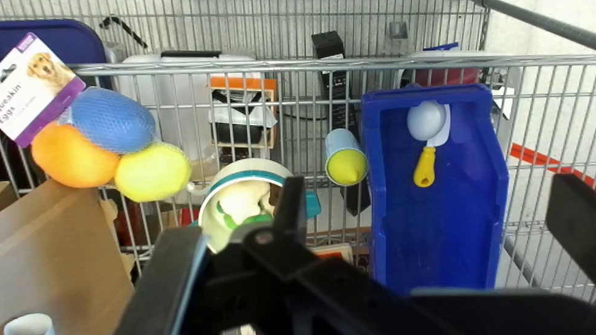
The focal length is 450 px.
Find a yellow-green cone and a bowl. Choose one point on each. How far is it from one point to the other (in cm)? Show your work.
Yellow-green cone: pixel (347, 162), depth ≈ 48.8 cm
Bowl: pixel (245, 169), depth ≈ 52.1 cm
Gap in the image plane ≈ 11.9 cm
Depth gap = 52.1 - 48.8 = 3.3 cm
Total distance = √(gap in the image plane² + depth gap²) = √(11.9² + 3.3²) = 12.3 cm
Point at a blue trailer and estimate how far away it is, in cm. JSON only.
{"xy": [433, 235], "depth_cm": 61.8}
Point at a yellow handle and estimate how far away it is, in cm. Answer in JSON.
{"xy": [424, 169], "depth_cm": 56.2}
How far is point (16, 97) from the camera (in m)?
0.470
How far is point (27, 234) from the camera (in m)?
0.458
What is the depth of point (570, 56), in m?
0.569
